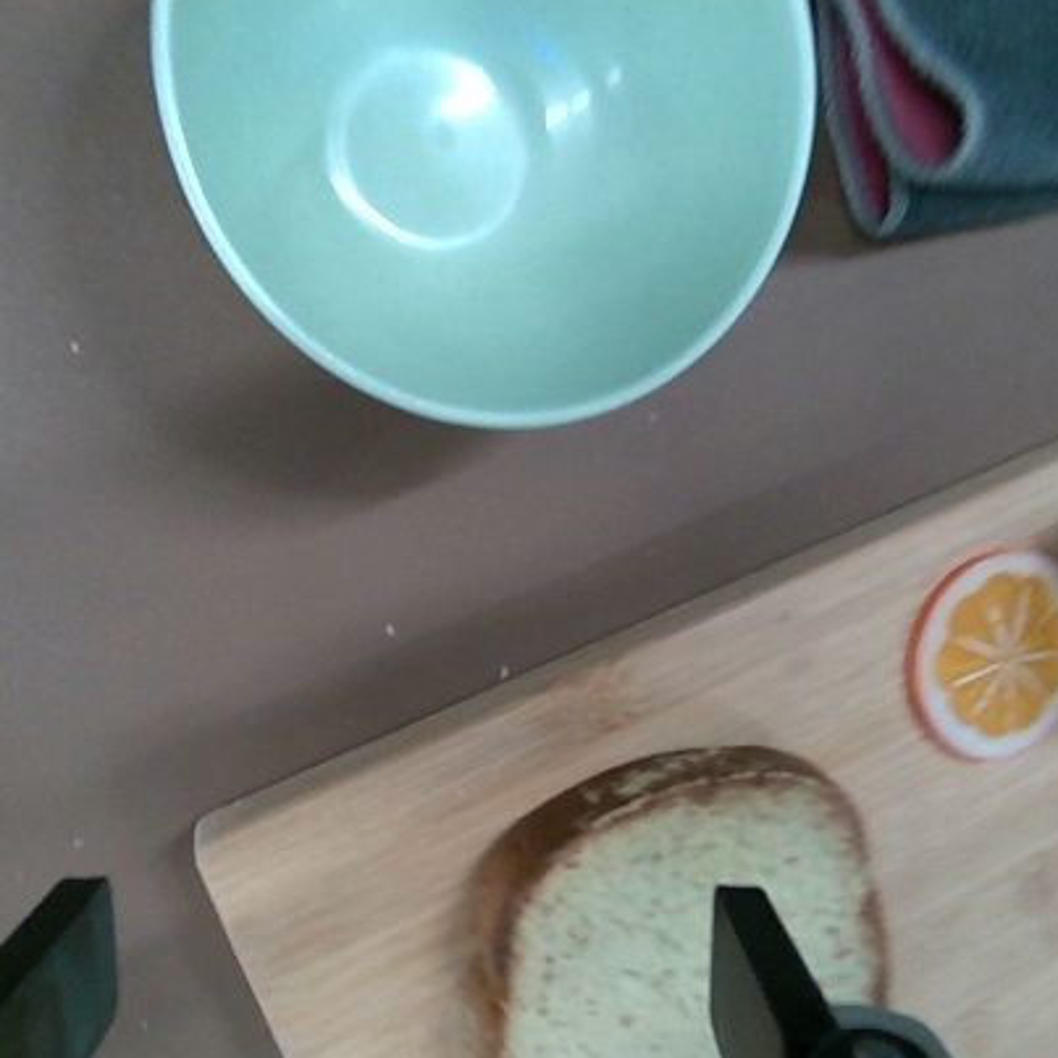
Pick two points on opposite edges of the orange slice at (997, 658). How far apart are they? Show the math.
Real span ~ 5.7 cm
Endpoints: (997, 552), (997, 754)
Apparent span = 754 - 552 = 202 px
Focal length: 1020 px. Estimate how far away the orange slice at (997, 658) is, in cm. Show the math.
Depth = focal length * real span / apparent span = 1020 * 5.7 / 202 = 28.8 cm
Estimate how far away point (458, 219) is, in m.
0.221
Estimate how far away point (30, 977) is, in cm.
12.2
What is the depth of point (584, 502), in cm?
25.2
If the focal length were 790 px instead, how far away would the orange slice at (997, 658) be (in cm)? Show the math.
Depth = focal length * real span / apparent span = 790 * 5.7 / 202 = 22.3 cm
